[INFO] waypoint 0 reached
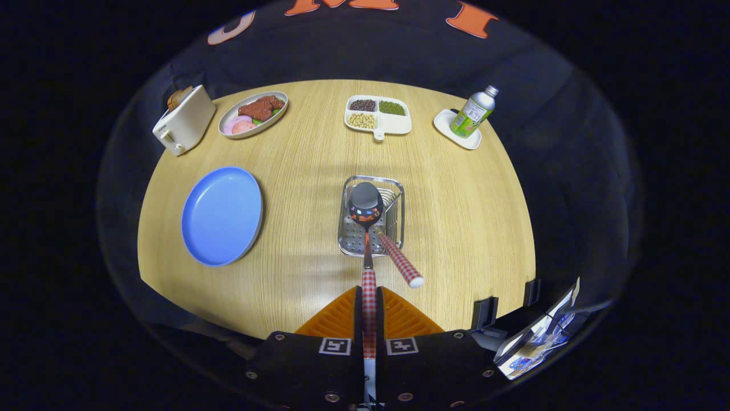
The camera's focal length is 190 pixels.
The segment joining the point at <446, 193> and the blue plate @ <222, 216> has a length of 43 centimetres.
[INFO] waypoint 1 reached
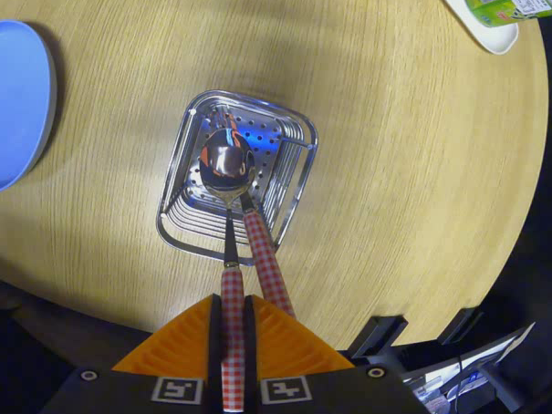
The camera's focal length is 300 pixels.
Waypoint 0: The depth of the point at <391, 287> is 27 centimetres.
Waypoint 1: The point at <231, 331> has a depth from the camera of 12 centimetres.
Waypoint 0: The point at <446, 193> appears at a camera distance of 34 centimetres.
